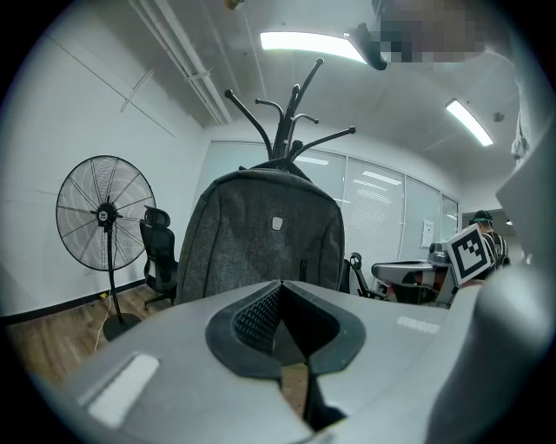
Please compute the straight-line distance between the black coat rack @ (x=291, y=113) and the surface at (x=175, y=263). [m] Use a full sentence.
The distance of the black coat rack @ (x=291, y=113) from the surface at (x=175, y=263) is about 1.35m.
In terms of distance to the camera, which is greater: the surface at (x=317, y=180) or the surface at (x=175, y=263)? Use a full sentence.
In terms of distance to the camera, between the surface at (x=317, y=180) and the surface at (x=175, y=263) the larger belongs to the surface at (x=317, y=180).
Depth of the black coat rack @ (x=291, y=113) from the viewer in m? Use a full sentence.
From the lens, the black coat rack @ (x=291, y=113) is about 0.33m away.
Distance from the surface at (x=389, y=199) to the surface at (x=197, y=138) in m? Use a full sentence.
Taking depth into account, the surface at (x=197, y=138) and the surface at (x=389, y=199) are 3.00m apart.
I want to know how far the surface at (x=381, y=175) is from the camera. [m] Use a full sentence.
The photo places the surface at (x=381, y=175) at a depth of 1.53m.
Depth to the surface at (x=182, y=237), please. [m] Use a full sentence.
The camera is separated from the surface at (x=182, y=237) by 1.68m.
